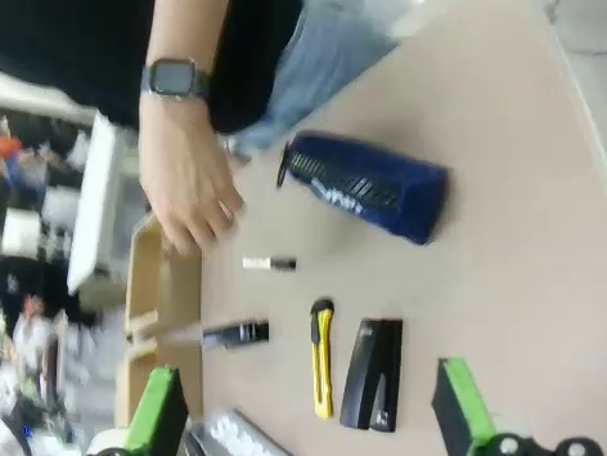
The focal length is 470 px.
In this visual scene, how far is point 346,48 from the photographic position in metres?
0.684

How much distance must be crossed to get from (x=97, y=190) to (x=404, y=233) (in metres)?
1.925

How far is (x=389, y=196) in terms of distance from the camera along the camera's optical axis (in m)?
0.416

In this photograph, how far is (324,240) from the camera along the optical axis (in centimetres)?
59.4

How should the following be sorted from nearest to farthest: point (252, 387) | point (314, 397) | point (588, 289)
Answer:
point (588, 289)
point (314, 397)
point (252, 387)

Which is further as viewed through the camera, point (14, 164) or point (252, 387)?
point (14, 164)

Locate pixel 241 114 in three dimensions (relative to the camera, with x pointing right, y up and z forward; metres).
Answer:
(-0.100, 0.184, 0.728)

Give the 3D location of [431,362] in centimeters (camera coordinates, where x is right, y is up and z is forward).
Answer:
(12.4, -12.8, 42.2)

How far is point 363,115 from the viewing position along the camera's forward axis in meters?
0.581

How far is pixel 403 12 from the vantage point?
1.663 metres

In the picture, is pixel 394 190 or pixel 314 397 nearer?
pixel 394 190

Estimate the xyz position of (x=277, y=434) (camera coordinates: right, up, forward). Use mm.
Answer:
(-34, -280, 586)

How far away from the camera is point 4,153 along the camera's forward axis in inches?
169.50

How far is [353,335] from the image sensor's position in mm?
517

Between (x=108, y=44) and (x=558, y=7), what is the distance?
1.278 m

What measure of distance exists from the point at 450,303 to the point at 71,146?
5088 millimetres

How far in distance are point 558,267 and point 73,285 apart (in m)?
2.244

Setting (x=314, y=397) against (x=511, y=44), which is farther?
(x=314, y=397)

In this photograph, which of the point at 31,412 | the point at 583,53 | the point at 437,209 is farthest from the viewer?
the point at 583,53

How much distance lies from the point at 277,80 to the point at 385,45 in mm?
197

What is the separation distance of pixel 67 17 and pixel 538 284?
0.656m

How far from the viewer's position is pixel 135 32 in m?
0.601

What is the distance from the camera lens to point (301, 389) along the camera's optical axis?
1.860ft
